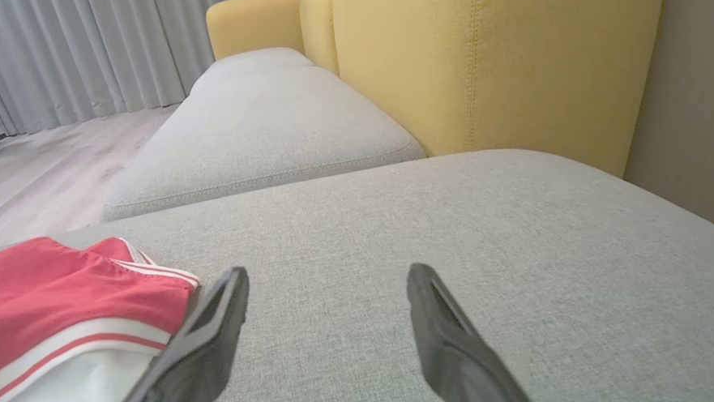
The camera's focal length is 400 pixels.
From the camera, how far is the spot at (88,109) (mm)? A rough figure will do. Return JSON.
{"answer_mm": 3291}
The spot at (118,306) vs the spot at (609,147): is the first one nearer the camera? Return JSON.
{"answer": true}
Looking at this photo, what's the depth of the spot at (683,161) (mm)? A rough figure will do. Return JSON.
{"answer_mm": 616}
